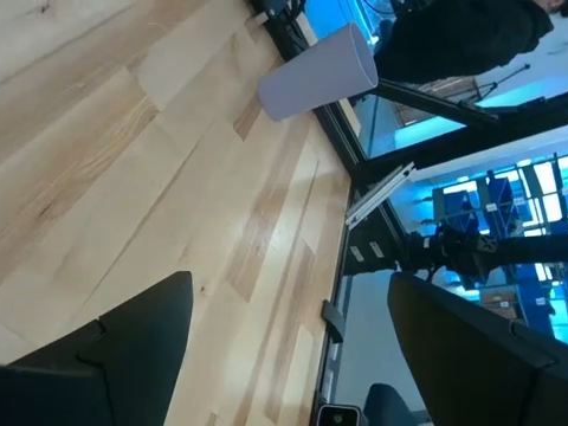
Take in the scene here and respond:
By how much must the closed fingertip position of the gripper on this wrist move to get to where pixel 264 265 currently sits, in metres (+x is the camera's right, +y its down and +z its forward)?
(-0.025, 0.035, 0.292)

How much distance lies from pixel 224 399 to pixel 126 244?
0.15 meters

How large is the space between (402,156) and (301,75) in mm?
271

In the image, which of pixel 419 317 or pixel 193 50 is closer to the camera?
pixel 419 317

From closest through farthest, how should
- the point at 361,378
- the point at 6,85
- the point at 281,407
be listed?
1. the point at 6,85
2. the point at 281,407
3. the point at 361,378

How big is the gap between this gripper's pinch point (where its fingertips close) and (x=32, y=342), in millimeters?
174

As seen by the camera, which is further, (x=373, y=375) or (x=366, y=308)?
(x=366, y=308)

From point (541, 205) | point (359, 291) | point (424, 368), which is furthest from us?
point (541, 205)

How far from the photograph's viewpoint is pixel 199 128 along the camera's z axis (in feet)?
1.21

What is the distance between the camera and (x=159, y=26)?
0.35 metres

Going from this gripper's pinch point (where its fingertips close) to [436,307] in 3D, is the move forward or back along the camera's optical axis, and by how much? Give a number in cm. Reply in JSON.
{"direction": "back", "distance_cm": 2.4}

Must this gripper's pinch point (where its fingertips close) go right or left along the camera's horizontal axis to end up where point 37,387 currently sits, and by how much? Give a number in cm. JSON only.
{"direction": "left", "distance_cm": 3.1}

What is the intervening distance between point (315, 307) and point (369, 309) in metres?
2.58

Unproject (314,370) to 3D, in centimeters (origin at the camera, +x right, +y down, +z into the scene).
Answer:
(3.3, 17.8, 43.2)

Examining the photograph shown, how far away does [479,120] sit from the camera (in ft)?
1.90

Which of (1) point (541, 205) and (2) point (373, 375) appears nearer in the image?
(2) point (373, 375)

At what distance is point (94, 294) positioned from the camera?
0.769ft

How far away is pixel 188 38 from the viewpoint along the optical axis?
38.8 cm

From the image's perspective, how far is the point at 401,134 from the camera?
467.9cm

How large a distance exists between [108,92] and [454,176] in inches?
193.39

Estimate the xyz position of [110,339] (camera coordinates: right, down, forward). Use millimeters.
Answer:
(-30, 21, 63)

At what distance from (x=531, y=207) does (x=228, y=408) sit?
494.5 cm

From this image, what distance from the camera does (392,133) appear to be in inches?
179.76

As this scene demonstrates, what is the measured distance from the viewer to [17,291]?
0.20 m

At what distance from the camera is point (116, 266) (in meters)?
0.25

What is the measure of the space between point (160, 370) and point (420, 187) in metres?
5.09

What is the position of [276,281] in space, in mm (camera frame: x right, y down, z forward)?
(-9, 73, 412)
